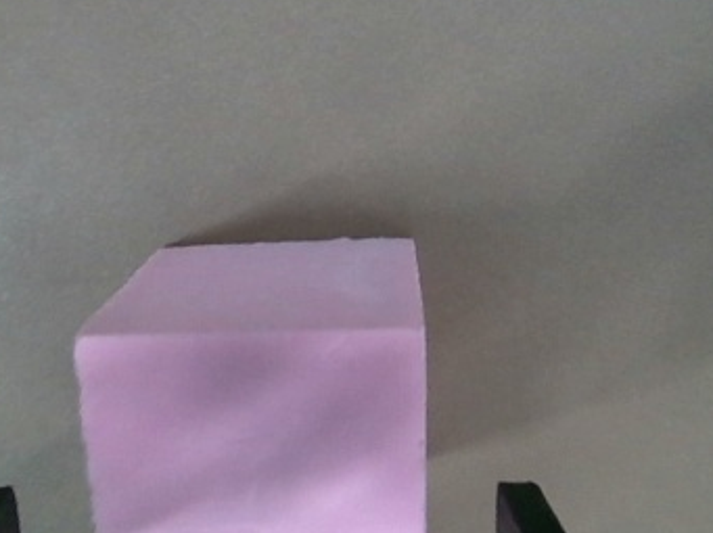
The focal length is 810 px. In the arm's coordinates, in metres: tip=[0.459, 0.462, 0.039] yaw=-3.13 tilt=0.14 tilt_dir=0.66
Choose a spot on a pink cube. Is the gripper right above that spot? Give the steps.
Pink cube: at (260, 433)
Where the gripper would land: (259, 500)
Offset right in the picture ≈ 0.005 m
Offset up in the picture ≈ 0.027 m
Picture right, in the arm's axes = (cos(yaw), sin(yaw)) = (cos(-3.13), sin(-3.13)) = (-1.000, -0.012)
Picture up, in the arm's axes = (-sin(yaw), cos(yaw)) = (0.012, -1.000)
Move = offset right · picture right + offset up · picture up = 0.005 · (-1.000, -0.012) + 0.027 · (0.012, -1.000) = (-0.005, -0.027) m
New position = tip + move = (0.459, 0.462) + (-0.005, -0.027) = (0.454, 0.435) m
Length of the move = √((-0.005)² + (-0.027)²) = 0.027 m
Lined up (within 0.02 m)? 0.027 ≥ 0.02, so no
